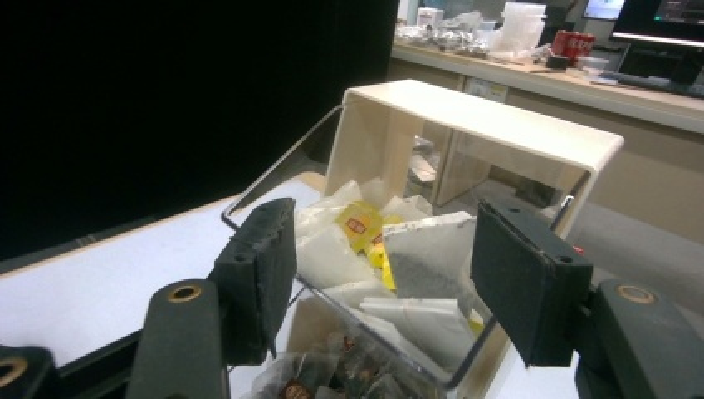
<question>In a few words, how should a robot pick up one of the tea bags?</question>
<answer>Pinch gently to avoid tearing it.</answer>
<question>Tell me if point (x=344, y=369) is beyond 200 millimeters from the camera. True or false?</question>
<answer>True.</answer>
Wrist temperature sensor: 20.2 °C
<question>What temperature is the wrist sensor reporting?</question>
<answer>The wrist sensor is reporting 20.2 °C.</answer>
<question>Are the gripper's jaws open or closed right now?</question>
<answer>The gripper is open, with a wide gap between its jaws.</answer>
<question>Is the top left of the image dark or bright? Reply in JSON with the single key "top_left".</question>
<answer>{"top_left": "dark"}</answer>
